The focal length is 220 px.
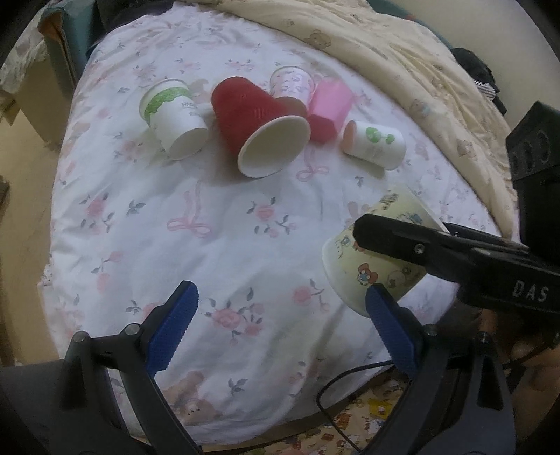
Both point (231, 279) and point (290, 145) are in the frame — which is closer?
point (231, 279)

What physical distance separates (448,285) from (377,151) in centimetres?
23.2

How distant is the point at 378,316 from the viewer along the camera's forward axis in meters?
0.09

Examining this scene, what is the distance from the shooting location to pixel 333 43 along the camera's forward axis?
1.173ft

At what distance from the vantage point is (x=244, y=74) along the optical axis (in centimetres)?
30.6

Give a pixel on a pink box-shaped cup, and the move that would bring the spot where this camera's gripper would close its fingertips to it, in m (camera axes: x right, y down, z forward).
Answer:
(329,109), offset (0.065, -0.191, 0.126)

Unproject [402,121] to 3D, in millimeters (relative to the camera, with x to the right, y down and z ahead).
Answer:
(257, -219, 366)

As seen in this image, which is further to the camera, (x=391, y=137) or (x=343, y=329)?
(x=391, y=137)

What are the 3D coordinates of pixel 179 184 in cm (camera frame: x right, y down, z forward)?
(-11.1, -4.4, 21.4)

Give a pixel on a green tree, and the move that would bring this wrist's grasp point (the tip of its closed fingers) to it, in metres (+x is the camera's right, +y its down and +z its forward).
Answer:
(372,134), offset (0.125, -0.158, 0.127)

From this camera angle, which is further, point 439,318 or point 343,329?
point 439,318

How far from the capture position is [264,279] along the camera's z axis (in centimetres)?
20.8

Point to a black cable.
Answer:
(318, 399)

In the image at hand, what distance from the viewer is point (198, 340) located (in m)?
0.16

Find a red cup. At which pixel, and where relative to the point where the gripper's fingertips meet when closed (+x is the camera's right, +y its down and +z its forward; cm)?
[260, 124], offset (-1.8, -12.5, 4.8)

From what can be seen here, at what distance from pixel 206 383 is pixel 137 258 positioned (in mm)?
135

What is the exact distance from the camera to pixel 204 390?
143mm

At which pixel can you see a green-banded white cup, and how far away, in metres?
(173, 117), 0.180 metres

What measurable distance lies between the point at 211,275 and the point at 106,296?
111 millimetres

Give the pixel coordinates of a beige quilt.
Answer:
(402, 56)

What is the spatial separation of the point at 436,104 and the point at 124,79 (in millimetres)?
655

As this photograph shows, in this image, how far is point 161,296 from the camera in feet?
0.56

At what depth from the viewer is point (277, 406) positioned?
0.15 m
